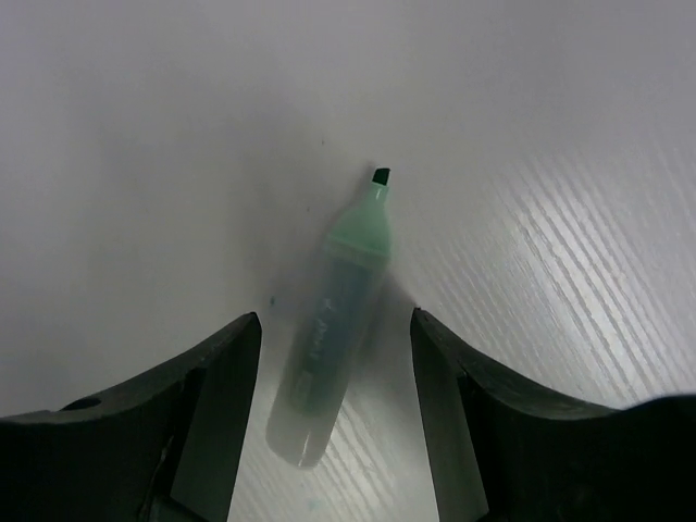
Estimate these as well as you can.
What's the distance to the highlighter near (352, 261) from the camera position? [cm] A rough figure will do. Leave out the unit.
15
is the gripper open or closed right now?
it's open
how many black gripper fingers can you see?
there are two black gripper fingers.
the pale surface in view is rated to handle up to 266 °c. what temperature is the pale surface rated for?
it's rated for up to 266 °c.
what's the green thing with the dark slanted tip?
a highlighter or marker
